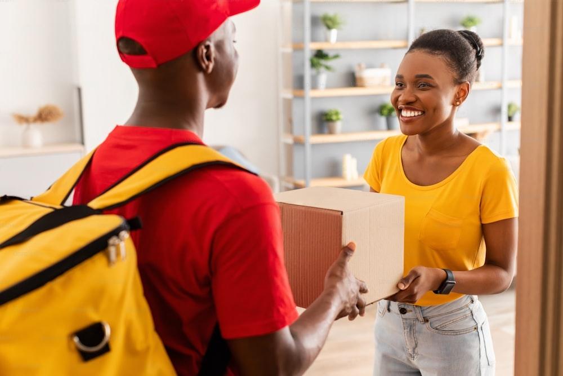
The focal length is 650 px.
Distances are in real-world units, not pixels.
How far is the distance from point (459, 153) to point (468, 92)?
0.17m

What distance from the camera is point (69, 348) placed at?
733 millimetres

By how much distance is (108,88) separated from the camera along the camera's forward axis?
468 centimetres

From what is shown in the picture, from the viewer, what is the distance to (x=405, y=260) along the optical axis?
1516 mm

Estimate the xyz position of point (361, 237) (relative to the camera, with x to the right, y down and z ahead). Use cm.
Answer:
(14, 9, 117)

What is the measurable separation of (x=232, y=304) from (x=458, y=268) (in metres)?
0.82

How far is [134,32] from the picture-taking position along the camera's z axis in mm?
881

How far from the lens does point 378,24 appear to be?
5320 millimetres

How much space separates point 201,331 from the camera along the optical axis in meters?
0.89

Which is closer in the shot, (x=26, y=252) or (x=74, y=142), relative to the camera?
(x=26, y=252)

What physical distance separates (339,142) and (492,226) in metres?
3.98

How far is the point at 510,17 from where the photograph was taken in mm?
5707

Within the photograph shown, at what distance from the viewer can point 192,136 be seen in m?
0.91

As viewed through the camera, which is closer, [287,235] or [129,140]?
[129,140]

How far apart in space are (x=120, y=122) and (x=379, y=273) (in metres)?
3.79

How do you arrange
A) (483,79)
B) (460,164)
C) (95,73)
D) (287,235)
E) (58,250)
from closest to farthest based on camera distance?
(58,250) → (287,235) → (460,164) → (95,73) → (483,79)

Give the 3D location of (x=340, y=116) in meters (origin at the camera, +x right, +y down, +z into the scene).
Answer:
(0.47, -0.57, 5.16)

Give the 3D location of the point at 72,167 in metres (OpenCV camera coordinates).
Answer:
(-0.32, -0.03, 0.99)

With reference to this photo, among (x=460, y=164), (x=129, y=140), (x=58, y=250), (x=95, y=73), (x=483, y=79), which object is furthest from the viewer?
(x=483, y=79)

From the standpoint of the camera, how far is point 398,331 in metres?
1.54

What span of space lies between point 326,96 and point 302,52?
398 millimetres

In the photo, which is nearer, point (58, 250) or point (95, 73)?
point (58, 250)

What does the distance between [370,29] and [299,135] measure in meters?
1.08
